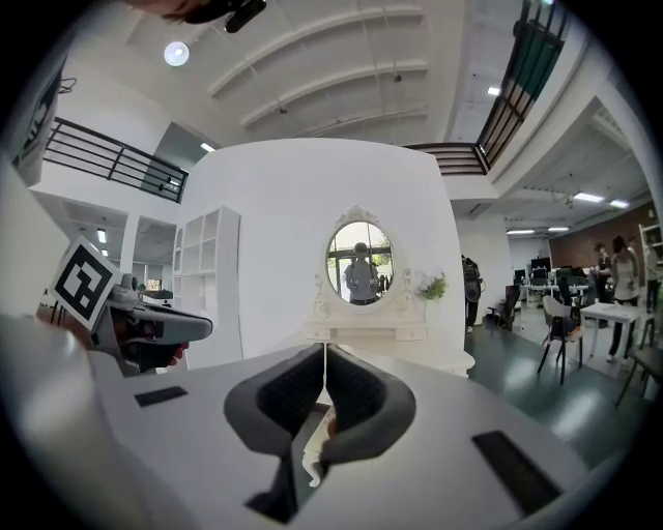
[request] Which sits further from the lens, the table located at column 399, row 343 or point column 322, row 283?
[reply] Point column 322, row 283.
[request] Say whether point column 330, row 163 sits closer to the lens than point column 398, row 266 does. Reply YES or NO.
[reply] NO.
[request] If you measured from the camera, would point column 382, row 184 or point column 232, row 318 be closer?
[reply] Point column 382, row 184.
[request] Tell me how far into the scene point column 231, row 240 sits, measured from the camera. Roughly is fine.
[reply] About 1382 millimeters.
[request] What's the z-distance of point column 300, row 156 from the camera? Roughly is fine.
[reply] About 1270 millimeters.
